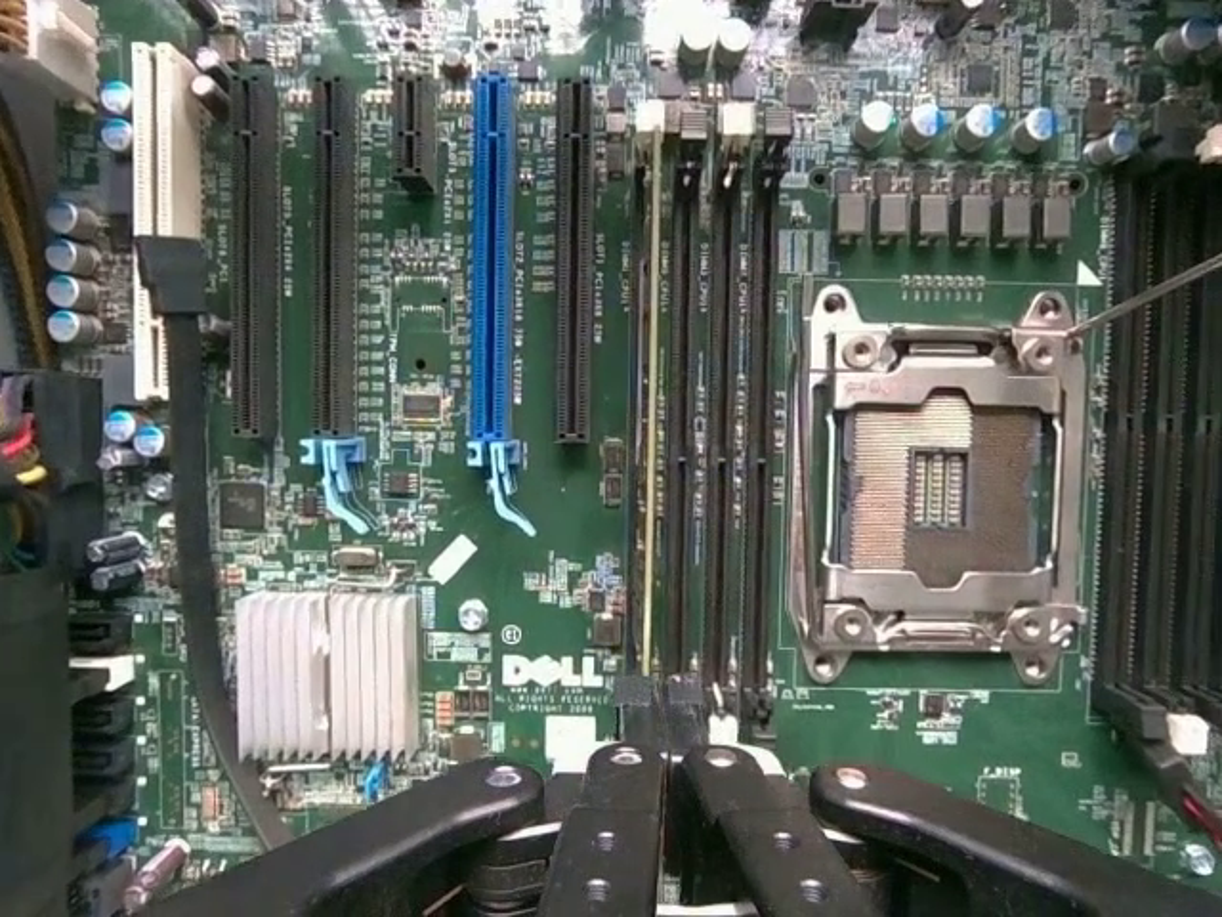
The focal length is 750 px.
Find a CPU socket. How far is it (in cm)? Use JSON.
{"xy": [940, 434], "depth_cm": 19.1}
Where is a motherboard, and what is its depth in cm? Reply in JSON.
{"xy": [642, 342], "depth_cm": 19.2}
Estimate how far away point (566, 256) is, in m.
0.186
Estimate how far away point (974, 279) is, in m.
0.192
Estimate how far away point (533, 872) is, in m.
0.095
